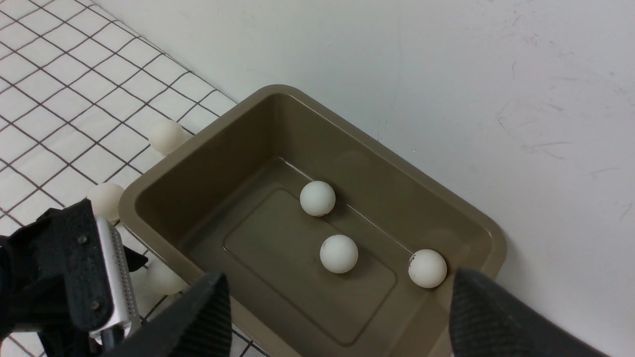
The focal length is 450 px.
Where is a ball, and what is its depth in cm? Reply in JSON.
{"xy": [338, 251], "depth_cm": 46.4}
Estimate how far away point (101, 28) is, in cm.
65.3
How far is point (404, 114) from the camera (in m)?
0.435
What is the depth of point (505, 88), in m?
0.351
